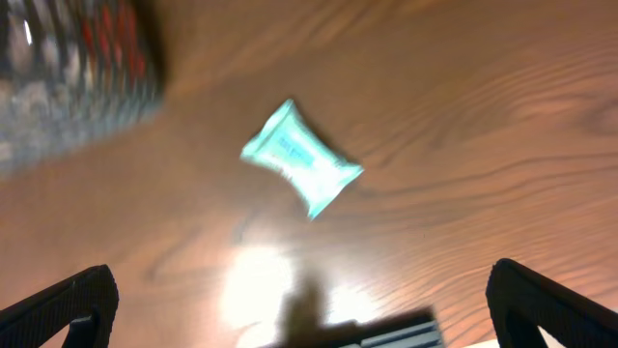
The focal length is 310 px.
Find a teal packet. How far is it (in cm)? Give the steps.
Location: (286, 149)
Edge pixels: (264, 127), (335, 196)
Size in the image = √((335 - 264)² + (196 - 127)²) = 99 px
True size ≈ 12.6 cm
Depth = focal length · true size / size in the image = 310 · 12.6 / 99 = 39.5 cm
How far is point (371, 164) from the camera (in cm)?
41.4
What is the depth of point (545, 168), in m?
0.400
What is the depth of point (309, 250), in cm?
42.8
